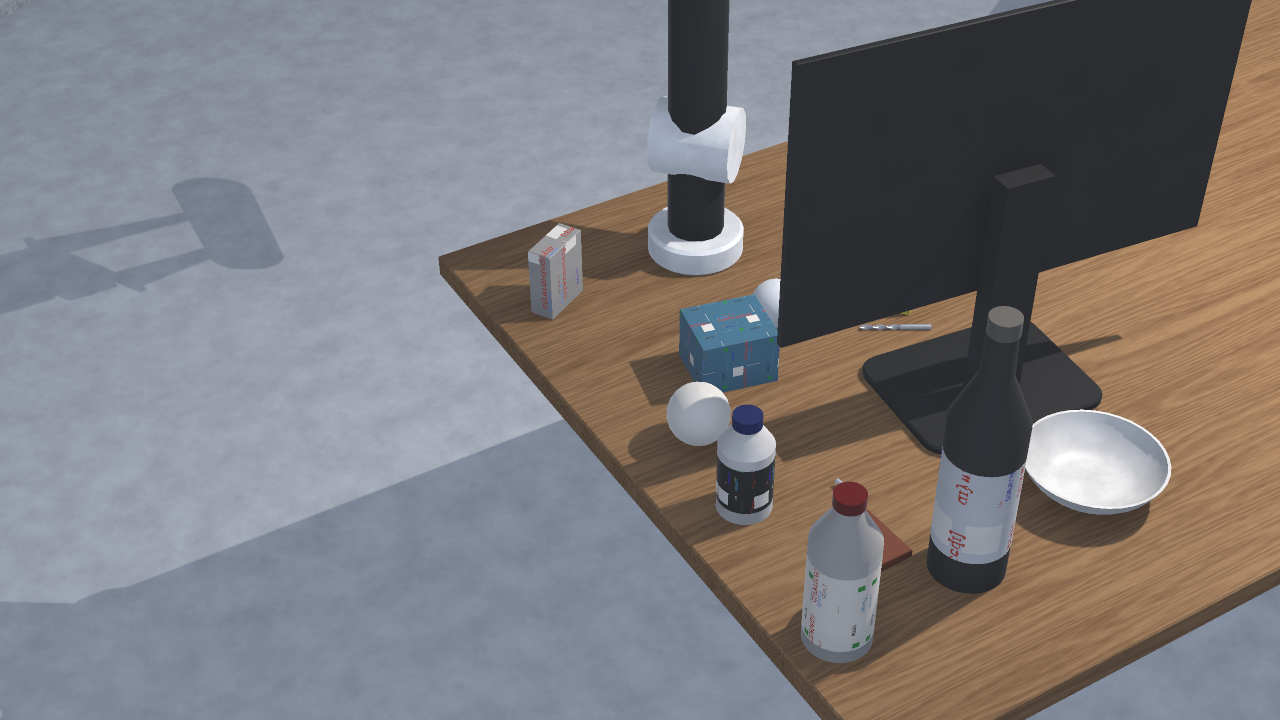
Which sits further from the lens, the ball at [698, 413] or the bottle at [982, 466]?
the ball
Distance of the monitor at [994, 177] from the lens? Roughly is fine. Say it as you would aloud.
one hundred sixty-four centimetres
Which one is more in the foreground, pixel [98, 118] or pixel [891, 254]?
pixel [891, 254]
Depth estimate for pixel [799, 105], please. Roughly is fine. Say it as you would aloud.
one hundred forty-nine centimetres
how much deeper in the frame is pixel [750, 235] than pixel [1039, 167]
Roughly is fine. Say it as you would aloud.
forty centimetres
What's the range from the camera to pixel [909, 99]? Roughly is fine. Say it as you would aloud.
one hundred fifty-four centimetres
